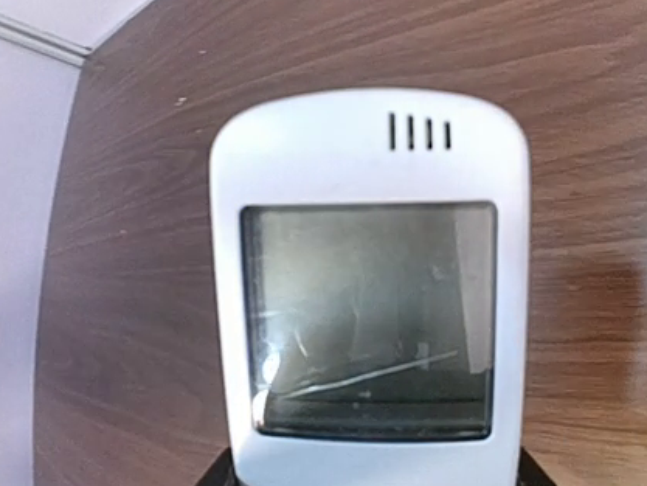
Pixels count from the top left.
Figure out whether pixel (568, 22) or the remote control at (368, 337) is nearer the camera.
the remote control at (368, 337)
